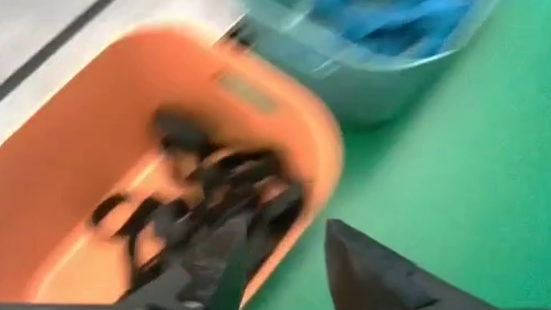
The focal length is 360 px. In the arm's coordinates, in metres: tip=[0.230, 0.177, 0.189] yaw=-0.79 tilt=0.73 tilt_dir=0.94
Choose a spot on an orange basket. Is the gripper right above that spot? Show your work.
Orange basket: at (3, 246)
Spot straight below the gripper: (301, 285)
Offset right in the image ≈ -0.226 m
Offset up in the image ≈ 0.025 m
Image right, in the arm's axes = (cos(yaw), sin(yaw)) = (cos(-0.79), sin(-0.79)) = (0.704, -0.710)
Image up, in the arm's axes = (-sin(yaw), cos(yaw)) = (0.710, 0.704)
Move = offset right * image right + offset up * image up = -0.226 * (0.704, -0.710) + 0.025 * (0.710, 0.704) = (-0.141, 0.178) m
Goal = tip + move = (0.230, 0.177) + (-0.141, 0.178) = (0.089, 0.355) m
Distance to move = sqrt((-0.141)^2 + 0.178^2) = 0.227 m
Lined up (within 0.02 m)? 0.227 >= 0.02, so no
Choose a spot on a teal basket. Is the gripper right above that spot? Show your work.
Teal basket: at (367, 91)
Spot straight below the gripper: (301, 285)
Offset right in the image ≈ 0.058 m
Offset up in the image ≈ 0.137 m
Image right, in the arm's axes = (cos(yaw), sin(yaw)) = (cos(-0.79), sin(-0.79)) = (0.704, -0.710)
Image up, in the arm's axes = (-sin(yaw), cos(yaw)) = (0.710, 0.704)
Move = offset right * image right + offset up * image up = 0.058 * (0.704, -0.710) + 0.137 * (0.710, 0.704) = (0.138, 0.055) m
Goal = tip + move = (0.230, 0.177) + (0.138, 0.055) = (0.368, 0.232) m
Distance to move = sqrt(0.138^2 + 0.055^2) = 0.149 m
Lined up (within 0.02 m)? 0.149 >= 0.02, so no
